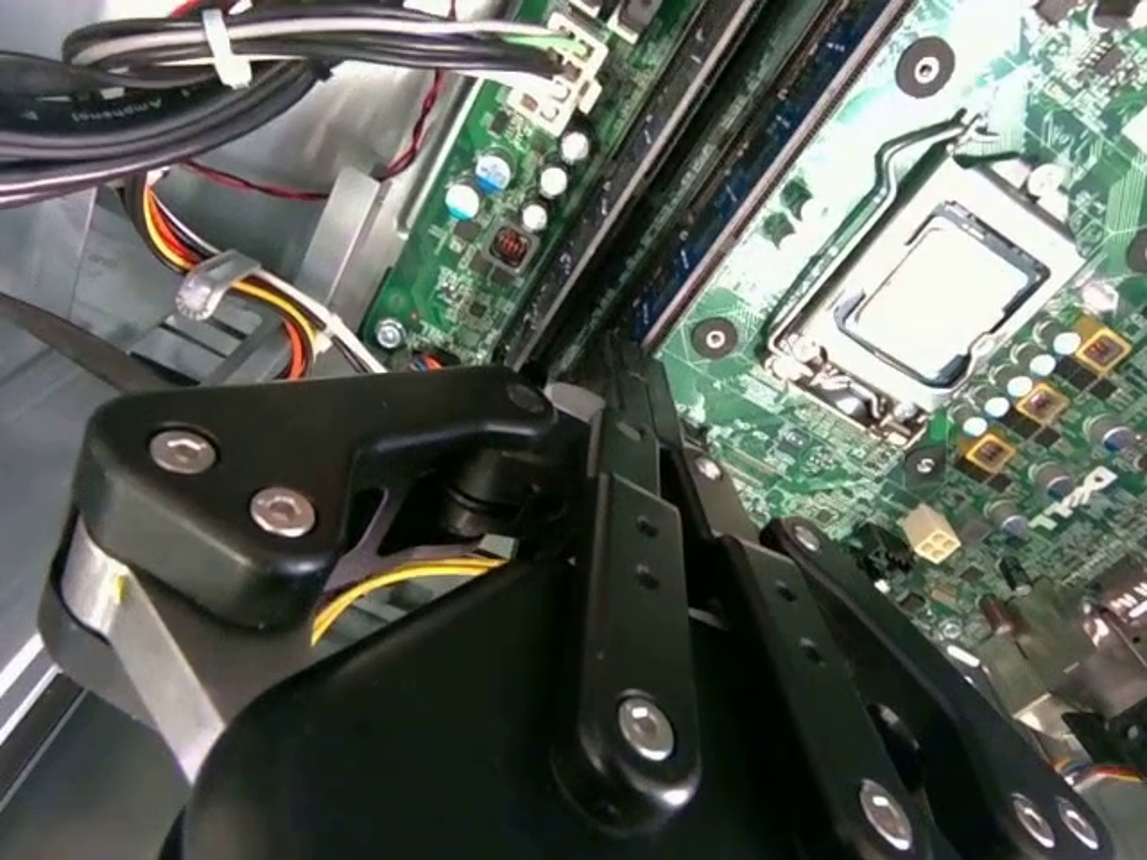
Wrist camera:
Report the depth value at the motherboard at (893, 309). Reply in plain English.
In camera coordinates, the motherboard at (893, 309) has a depth of 174 mm.
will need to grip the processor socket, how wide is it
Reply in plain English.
For the processor socket, the width is 66 mm.
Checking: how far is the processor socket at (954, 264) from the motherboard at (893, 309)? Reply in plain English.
A string stretched from the processor socket at (954, 264) to the motherboard at (893, 309) would measure 17 mm.
